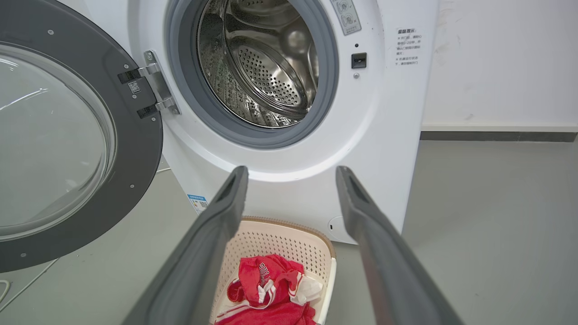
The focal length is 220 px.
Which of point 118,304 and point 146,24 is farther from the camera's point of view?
point 118,304

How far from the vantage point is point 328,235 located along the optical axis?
23.41 inches

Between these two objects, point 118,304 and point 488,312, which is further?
point 118,304

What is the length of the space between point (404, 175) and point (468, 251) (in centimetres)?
34.3

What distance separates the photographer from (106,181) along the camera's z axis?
1.428 feet

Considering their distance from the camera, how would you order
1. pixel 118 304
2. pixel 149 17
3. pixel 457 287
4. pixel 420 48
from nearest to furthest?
pixel 420 48 < pixel 149 17 < pixel 457 287 < pixel 118 304

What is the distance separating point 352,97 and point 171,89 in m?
0.389

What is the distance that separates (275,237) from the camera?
56.7 centimetres

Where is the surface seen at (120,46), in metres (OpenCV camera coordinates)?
(-0.314, -0.217, 0.414)

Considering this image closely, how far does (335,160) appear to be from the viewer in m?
0.448

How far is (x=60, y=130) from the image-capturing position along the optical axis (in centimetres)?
37.0

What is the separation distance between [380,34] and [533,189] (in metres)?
0.770

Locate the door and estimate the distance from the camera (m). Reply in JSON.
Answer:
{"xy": [135, 148], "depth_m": 0.463}

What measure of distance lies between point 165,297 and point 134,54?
54.8 cm

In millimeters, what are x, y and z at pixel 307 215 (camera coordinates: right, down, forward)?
(54, 138, 569)

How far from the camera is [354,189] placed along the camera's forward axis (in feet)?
0.312

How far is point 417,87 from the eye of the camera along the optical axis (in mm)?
323

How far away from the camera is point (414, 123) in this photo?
35.4cm
